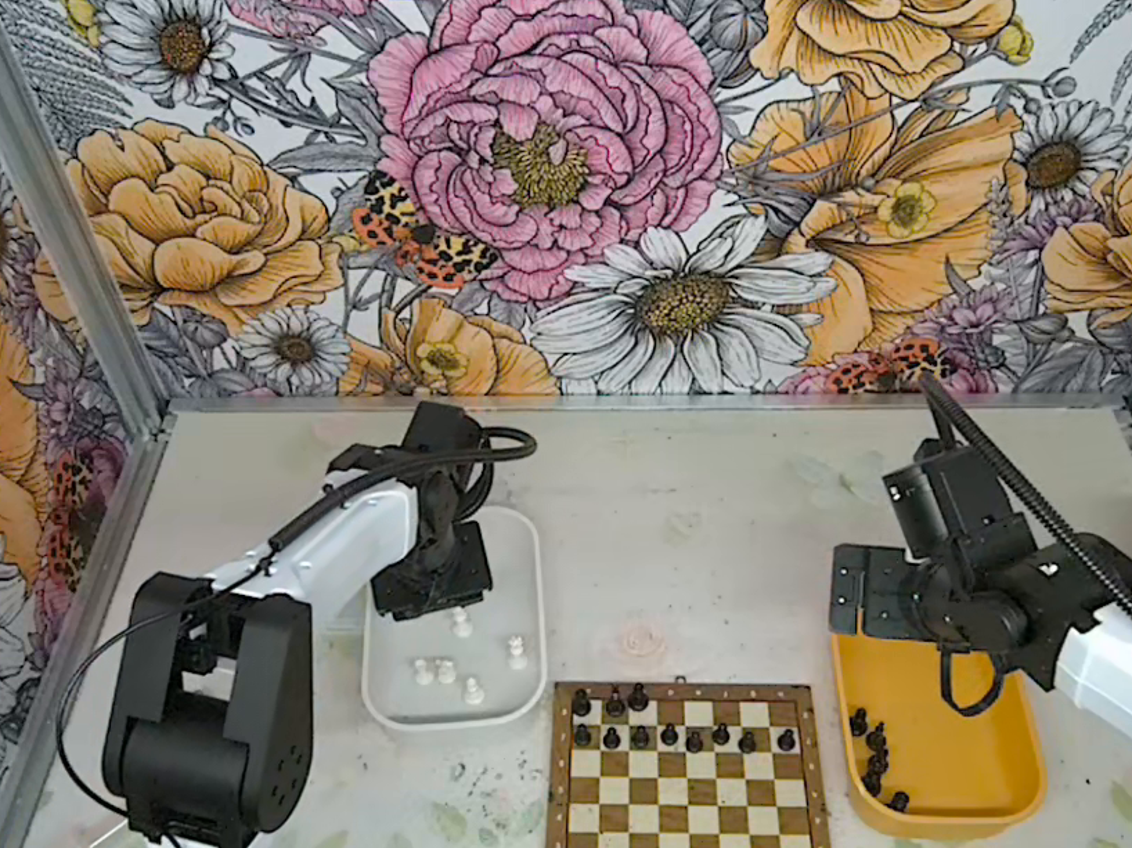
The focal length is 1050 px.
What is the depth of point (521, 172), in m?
1.06
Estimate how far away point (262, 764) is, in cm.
54.3
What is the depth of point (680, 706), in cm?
96.8
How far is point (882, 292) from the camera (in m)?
1.18
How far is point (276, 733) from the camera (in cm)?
54.4
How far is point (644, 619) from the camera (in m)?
1.05
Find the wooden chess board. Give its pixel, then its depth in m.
(651, 779), 0.923 m
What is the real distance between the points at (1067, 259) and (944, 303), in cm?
13.4
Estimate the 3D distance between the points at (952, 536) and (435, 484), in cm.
35.5
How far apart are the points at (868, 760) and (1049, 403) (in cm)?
59.0
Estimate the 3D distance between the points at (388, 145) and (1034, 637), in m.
0.77
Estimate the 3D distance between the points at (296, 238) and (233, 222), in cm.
6.5
